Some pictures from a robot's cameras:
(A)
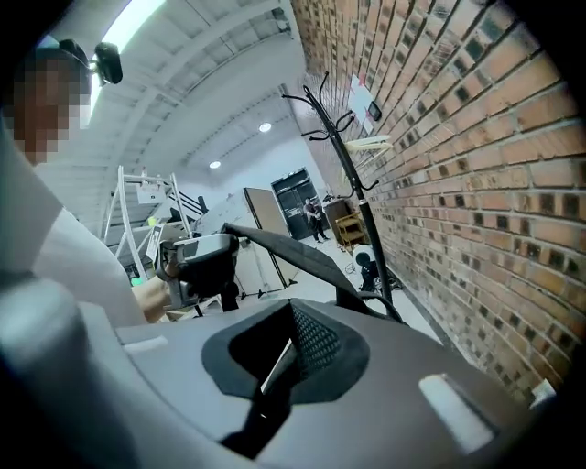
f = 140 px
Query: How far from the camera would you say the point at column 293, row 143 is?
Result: Roughly 5.35 m.
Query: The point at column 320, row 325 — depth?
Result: Roughly 0.07 m.
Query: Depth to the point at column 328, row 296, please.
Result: Roughly 1.61 m.
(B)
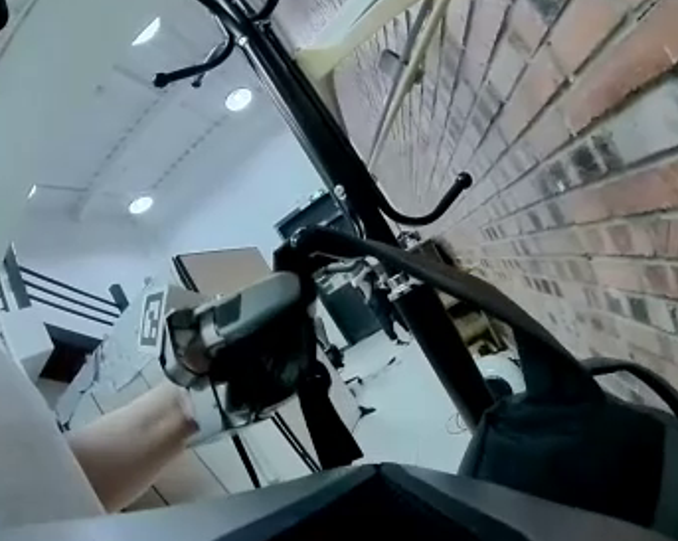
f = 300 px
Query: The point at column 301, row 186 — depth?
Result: Roughly 5.79 m.
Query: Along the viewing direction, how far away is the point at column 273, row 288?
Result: Roughly 0.23 m.
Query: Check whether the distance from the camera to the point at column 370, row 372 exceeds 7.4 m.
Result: No.
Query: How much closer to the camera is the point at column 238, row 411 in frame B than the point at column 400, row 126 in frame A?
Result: 0.20 m.
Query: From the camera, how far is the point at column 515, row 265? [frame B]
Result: Roughly 0.82 m.
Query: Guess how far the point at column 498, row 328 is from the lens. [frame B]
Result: Roughly 1.45 m.
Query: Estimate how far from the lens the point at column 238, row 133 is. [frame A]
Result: Roughly 4.83 m.
